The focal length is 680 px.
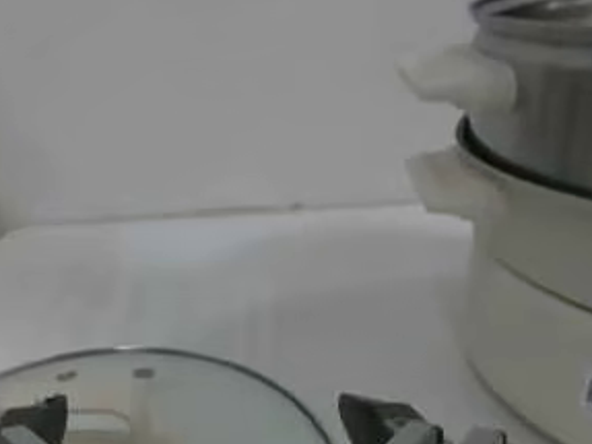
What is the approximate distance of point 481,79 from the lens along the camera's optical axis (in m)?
0.355

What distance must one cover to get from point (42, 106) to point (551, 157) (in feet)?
1.697

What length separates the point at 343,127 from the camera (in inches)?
27.77

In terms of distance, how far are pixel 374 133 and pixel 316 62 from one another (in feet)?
0.303

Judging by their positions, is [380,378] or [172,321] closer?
[380,378]

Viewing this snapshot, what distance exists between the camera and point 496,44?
1.173ft

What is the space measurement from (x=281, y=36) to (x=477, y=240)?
1.099ft

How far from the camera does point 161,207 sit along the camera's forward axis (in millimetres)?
727

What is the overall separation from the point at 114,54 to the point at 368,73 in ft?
0.822

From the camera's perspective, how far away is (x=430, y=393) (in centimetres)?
43.9

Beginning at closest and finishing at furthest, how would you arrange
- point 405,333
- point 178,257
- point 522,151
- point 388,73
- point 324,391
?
1. point 522,151
2. point 324,391
3. point 405,333
4. point 178,257
5. point 388,73

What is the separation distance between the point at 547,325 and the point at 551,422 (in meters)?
0.054

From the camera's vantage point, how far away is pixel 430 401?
0.430 meters

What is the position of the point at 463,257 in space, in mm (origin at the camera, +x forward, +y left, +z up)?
(616, -139, -31)

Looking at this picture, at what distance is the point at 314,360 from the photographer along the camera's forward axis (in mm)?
474

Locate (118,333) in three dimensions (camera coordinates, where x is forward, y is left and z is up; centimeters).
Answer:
(51.0, 13.7, -8.6)

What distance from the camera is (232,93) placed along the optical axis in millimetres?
686

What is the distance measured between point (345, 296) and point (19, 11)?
1.380 ft

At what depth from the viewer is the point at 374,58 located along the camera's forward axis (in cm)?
68.3

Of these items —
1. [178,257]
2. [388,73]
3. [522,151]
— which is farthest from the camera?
[388,73]

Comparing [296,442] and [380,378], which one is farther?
[380,378]

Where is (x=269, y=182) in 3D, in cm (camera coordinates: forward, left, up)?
(72.2, 3.0, 4.1)
